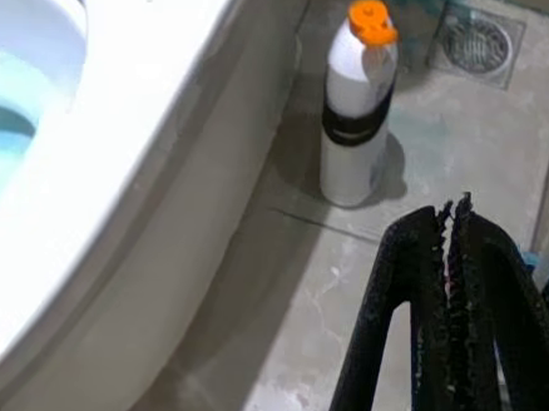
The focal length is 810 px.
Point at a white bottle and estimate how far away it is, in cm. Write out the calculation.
Pixel: (362, 57)
Opposite edges: (325, 99), (390, 105)
Size in pixels = √((390 − 325)² + (105 − 99)²) = 65 px
Real size ≈ 5.8 cm
Distance = focal length × real size / size in pixels = 810 × 5.8 / 65 = 72.3 cm
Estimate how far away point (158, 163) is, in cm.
45.0
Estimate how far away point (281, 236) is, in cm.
86.0
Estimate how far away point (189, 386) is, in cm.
79.5
